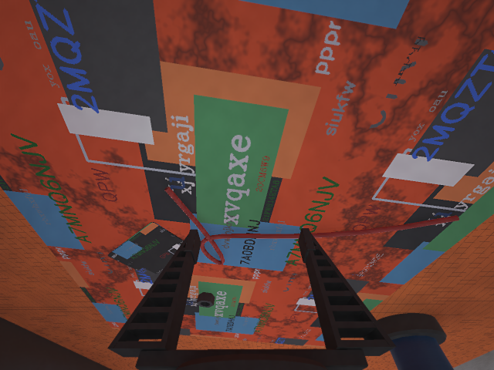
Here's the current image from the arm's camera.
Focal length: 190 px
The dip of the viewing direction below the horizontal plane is 53°.
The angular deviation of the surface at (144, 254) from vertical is 90°.
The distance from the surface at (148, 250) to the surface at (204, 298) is 10.1 centimeters.
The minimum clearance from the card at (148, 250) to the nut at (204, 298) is 6.4 centimeters.
